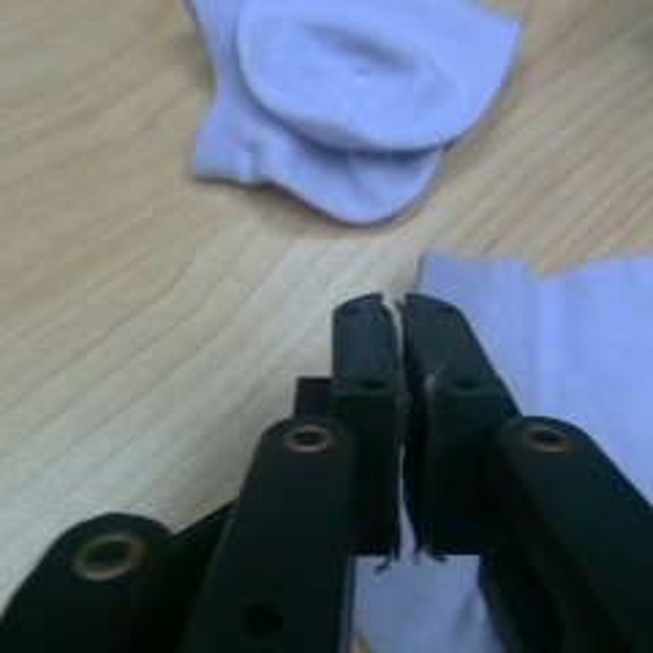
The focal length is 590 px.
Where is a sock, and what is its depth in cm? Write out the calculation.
Pixel: (374, 72)
Endpoints: (246, 76), (501, 76)
Span in pixels = 501 - 246 = 255 px
True span ≈ 7.7 cm
Distance = focal length · true span / span in pixels = 590 · 7.7 / 255 = 17.8 cm
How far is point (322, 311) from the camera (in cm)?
15.4
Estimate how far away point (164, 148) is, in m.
0.18
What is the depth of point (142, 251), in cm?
16.1
